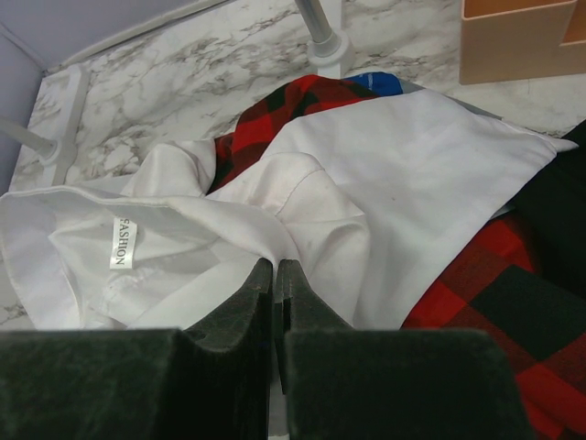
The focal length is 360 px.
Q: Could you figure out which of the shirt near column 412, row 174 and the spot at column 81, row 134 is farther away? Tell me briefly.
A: The spot at column 81, row 134, I'd say.
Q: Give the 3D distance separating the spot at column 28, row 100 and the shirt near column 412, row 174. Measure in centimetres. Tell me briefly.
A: Around 85.1 cm, point to point.
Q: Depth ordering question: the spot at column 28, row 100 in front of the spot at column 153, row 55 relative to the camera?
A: no
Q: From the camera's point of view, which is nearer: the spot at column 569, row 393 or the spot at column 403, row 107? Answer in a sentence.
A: I'd say the spot at column 569, row 393.
